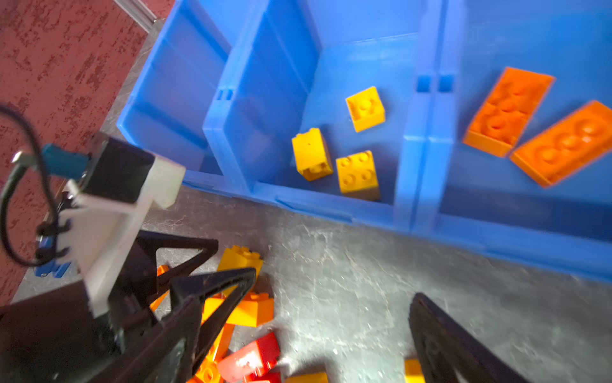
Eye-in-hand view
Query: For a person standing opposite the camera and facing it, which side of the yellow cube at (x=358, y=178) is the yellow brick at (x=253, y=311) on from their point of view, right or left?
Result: Right.
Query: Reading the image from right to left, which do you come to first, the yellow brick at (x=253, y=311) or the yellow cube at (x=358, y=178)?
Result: The yellow cube.
